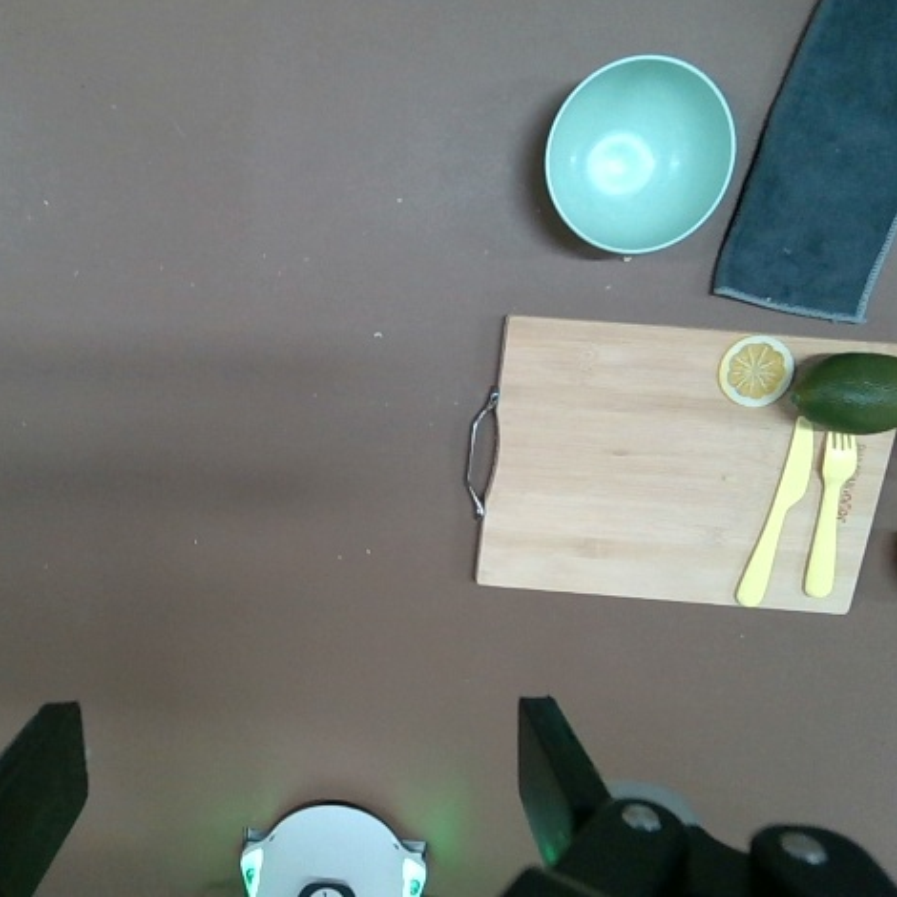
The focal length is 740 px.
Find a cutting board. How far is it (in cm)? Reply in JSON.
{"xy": [634, 478], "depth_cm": 62.6}
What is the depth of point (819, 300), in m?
0.589
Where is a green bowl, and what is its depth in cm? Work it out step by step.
Position in the image: (642, 144)
Edges: (640, 56), (640, 252)
Apparent size = 252 - 56 = 196 px
True size ≈ 13.6 cm
Depth = focal length · true size / apparent size = 740 · 13.6 / 196 = 51.3 cm
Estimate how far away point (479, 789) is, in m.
0.724
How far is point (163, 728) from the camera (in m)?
0.726
